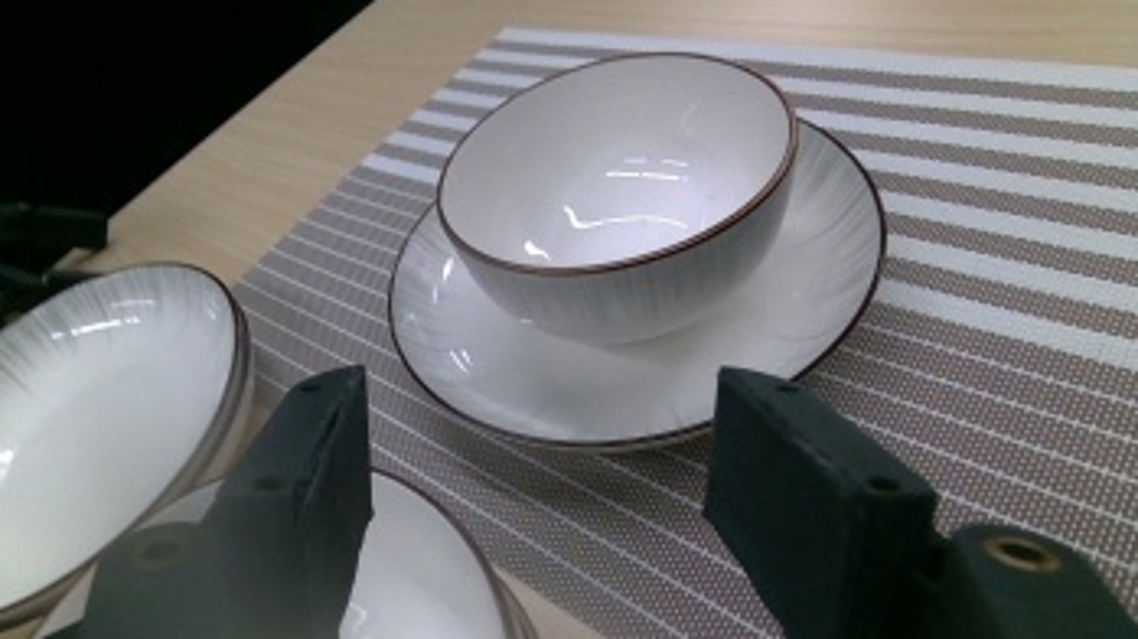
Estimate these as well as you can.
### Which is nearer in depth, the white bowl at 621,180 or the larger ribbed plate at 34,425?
The white bowl

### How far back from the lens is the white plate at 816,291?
Approximately 24.7 cm

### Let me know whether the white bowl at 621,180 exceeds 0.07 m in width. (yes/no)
Yes

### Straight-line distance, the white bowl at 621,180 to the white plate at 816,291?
Approximately 8.0 cm

